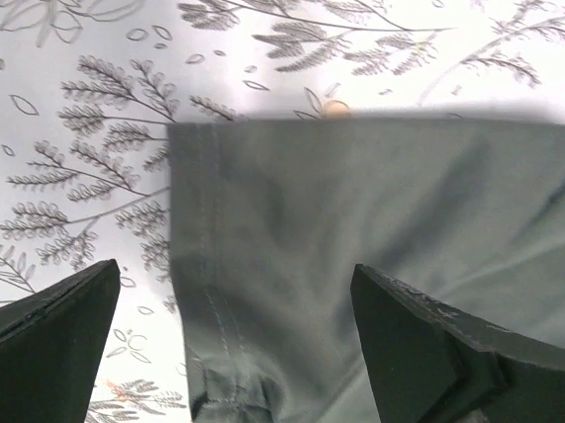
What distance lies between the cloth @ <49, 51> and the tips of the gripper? From the end effector fingertips to the cloth @ <49, 51> it is 0.100 metres.
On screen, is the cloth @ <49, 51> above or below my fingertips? In the picture, the cloth @ <49, 51> is above the fingertips.
